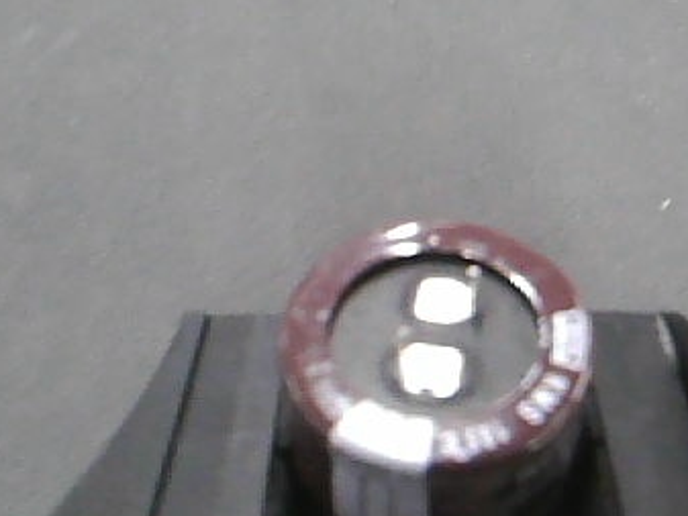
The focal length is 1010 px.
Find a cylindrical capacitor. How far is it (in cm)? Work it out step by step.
Location: (435, 349)
Opposite edges: (288, 429), (578, 429)
Size in the image = 578 - 288 = 290 px
Real size ~ 2.5 cm
Distance = focal length * real size / size in the image = 1010 * 2.5 / 290 = 8.7 cm
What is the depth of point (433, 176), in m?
0.398
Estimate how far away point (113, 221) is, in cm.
37.4
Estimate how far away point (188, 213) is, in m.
0.379
